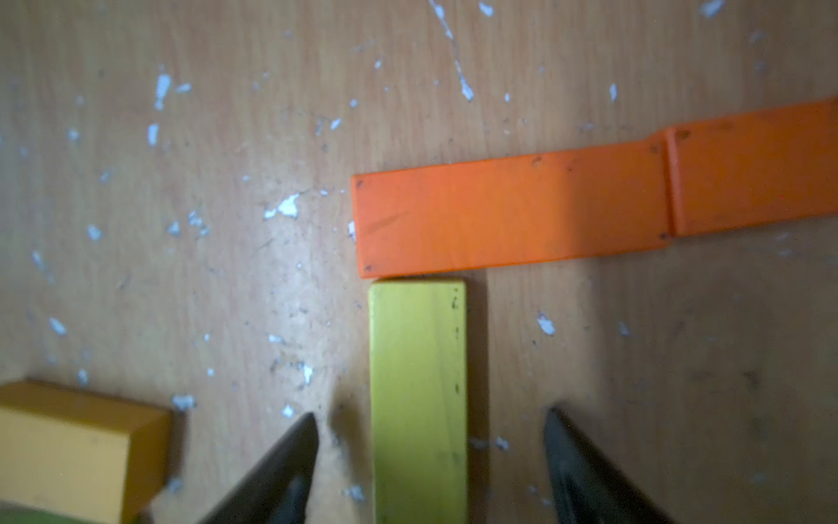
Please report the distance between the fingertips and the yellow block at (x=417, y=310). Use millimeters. Around 38 millimeters, I'd say.
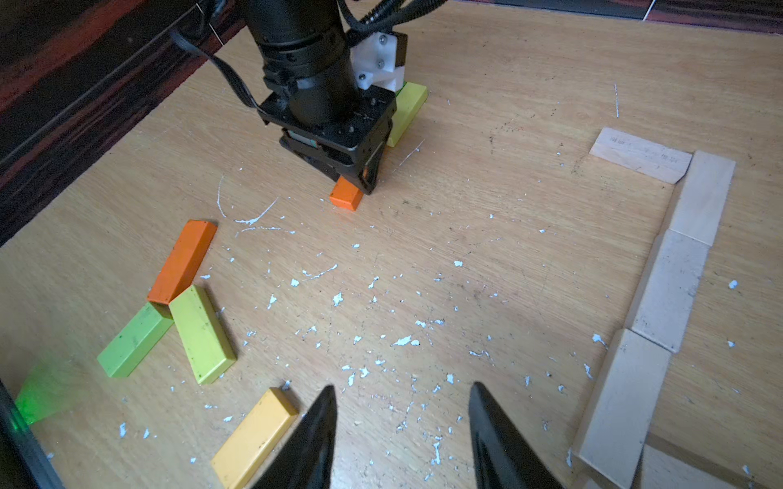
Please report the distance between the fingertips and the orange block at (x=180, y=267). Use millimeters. Around 296 millimeters, I'd say.
